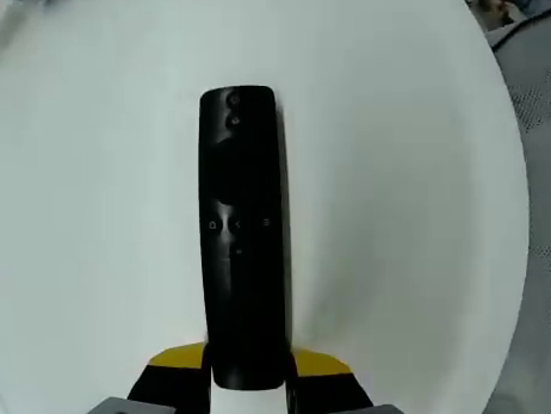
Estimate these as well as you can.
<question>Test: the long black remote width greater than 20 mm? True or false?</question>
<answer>True</answer>
